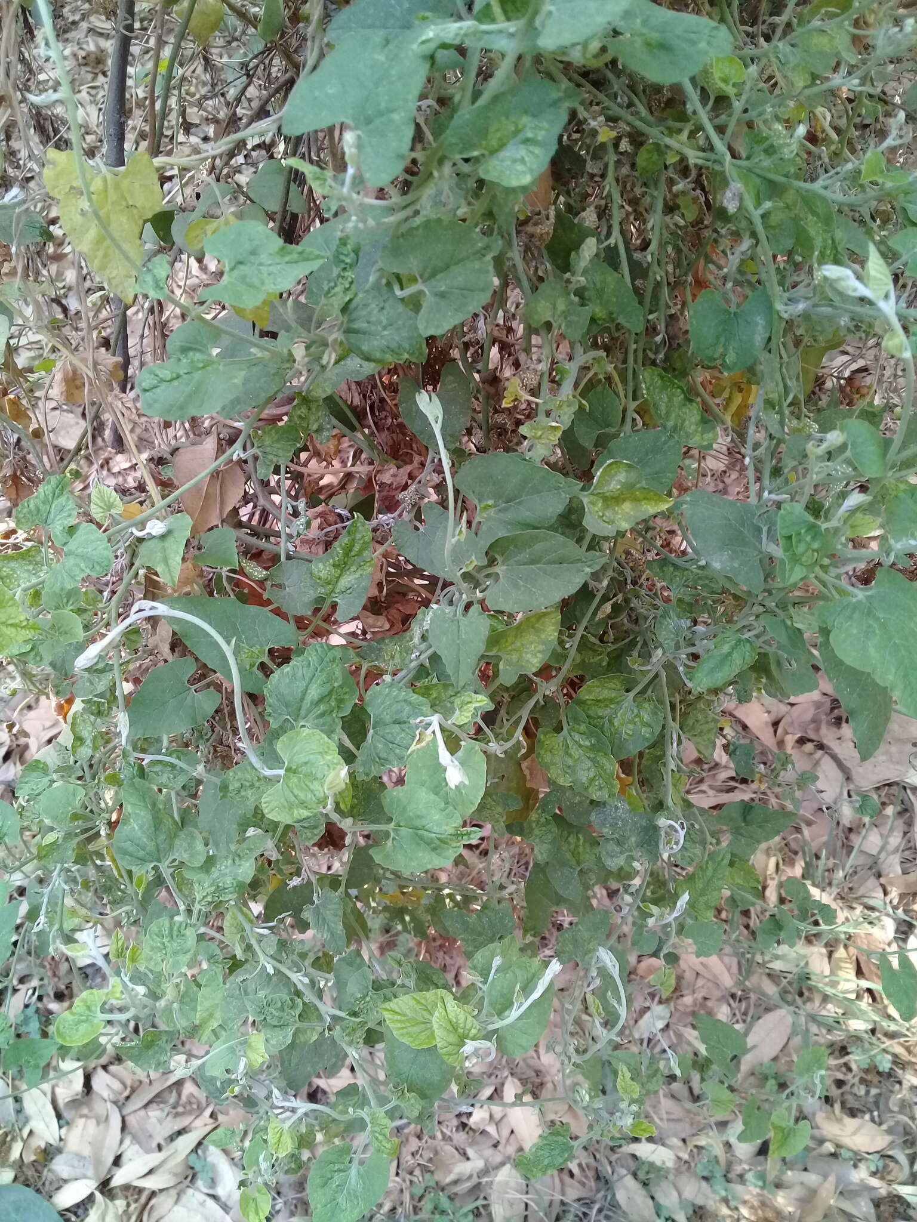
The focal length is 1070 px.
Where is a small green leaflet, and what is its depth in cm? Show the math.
Position in the image: (211, 375)
Edges: (137, 385), (291, 366)
Size in pixels = √((291 − 137)² + (385 − 366)²) = 155 px
Real size ≈ 6.8 cm
Distance = focal length × real size ÷ size in pixels = 1070 × 6.8 ÷ 155 = 46.9 cm
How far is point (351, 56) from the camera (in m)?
0.400
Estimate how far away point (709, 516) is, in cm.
54.6
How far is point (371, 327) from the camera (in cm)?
46.5
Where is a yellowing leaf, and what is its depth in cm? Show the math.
Position in the image: (108, 209)
Edges: (71, 153), (132, 299)
Size in pixels = √((132 − 71)² + (299 − 153)²) = 158 px
Real size ≈ 7.2 cm
Distance = focal length × real size ÷ size in pixels = 1070 × 7.2 ÷ 158 = 48.8 cm
